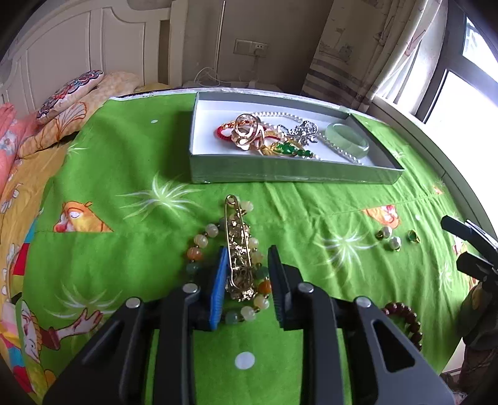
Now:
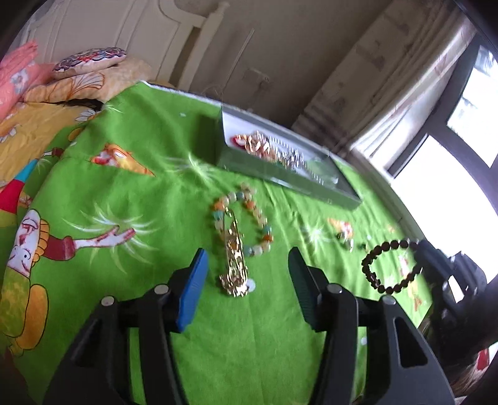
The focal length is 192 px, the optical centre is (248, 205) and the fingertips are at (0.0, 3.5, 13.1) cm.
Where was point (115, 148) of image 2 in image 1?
[71, 207]
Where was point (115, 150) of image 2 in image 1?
[70, 210]
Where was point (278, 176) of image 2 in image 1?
[282, 171]
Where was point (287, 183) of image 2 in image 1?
[299, 176]
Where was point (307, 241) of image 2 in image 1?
[337, 263]
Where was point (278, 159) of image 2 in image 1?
[283, 139]
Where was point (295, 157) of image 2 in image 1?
[306, 130]
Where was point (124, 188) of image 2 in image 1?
[83, 259]
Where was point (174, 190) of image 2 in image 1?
[135, 244]
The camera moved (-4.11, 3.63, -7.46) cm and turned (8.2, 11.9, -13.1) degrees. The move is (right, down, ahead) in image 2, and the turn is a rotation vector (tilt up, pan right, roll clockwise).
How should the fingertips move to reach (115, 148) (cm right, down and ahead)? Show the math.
In image 1: (71, 207)
Lens distortion: too large to triangulate
Depth ≈ 16.1 cm
Right of the camera ≈ -14.1 cm
Down from the camera ≈ -6.0 cm
Offset = (right, down, depth) - fingertips = (-14.1, -6.0, 16.1) - (0.0, 3.5, 13.1) = (-14.1, -9.5, 3.0) cm
Between the fingers? no
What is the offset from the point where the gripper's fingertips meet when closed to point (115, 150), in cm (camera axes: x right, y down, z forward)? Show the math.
In image 1: (70, 210)
Lens distortion: too large to triangulate
Depth ≈ 15.8 cm
Right of the camera ≈ -13.8 cm
Down from the camera ≈ -5.6 cm
Offset = (right, down, depth) - fingertips = (-13.8, -5.6, 15.8) - (0.0, 3.5, 13.1) = (-13.8, -9.1, 2.7) cm
Between the fingers? no
